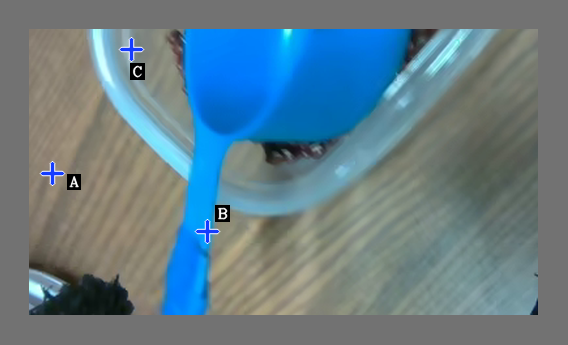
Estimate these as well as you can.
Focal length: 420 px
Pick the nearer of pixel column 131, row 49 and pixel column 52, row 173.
pixel column 131, row 49
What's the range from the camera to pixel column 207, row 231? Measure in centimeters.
14.8
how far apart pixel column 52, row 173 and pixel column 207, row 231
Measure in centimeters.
17.9
